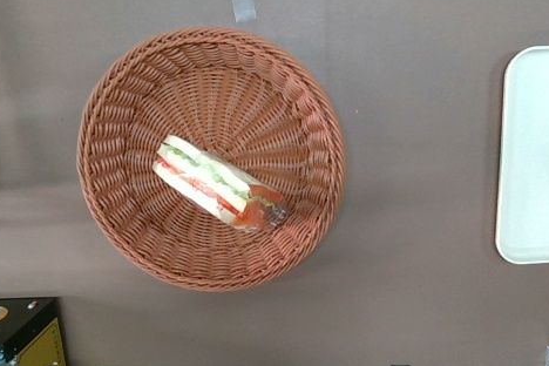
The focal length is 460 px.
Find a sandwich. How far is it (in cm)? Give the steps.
Pixel: (218, 183)
Edges: (205, 209), (231, 165)
Apparent span = sqrt((231 - 205)^2 + (209 - 165)^2) = 51 px
Real span ≈ 5.4 cm
Depth = focal length * real span / apparent span = 460 * 5.4 / 51 = 48.7 cm
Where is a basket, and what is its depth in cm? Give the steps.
Pixel: (131, 224)
Edges: (76, 160), (345, 160)
Apparent span = 345 - 76 = 269 px
Real span ≈ 29.7 cm
Depth = focal length * real span / apparent span = 460 * 29.7 / 269 = 50.8 cm
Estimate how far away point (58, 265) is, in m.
0.59
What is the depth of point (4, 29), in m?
0.52
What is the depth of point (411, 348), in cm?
61.3
